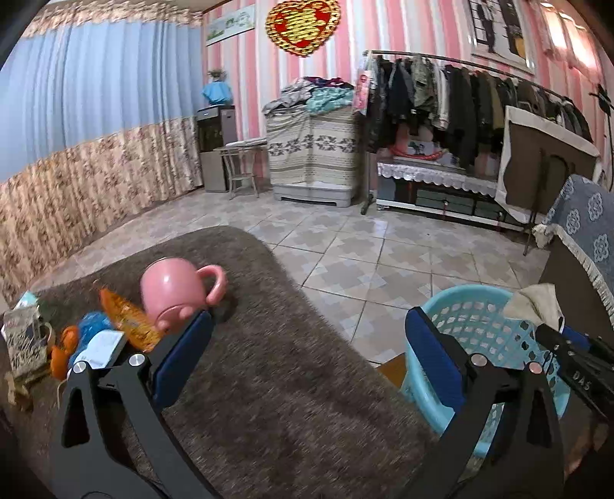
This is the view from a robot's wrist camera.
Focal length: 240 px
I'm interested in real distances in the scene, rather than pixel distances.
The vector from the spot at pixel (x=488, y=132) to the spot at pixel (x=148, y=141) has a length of 3.11 meters.
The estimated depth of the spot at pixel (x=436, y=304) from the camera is 0.26 meters.
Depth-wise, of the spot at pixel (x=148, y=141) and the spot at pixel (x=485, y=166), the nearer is the spot at pixel (x=485, y=166).
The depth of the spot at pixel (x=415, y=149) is 1.86 meters.
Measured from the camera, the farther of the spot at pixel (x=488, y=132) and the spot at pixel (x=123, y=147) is the spot at pixel (x=123, y=147).
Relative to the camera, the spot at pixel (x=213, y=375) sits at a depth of 0.18 meters.
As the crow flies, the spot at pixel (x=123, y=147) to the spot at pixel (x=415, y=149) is 2.83 meters.
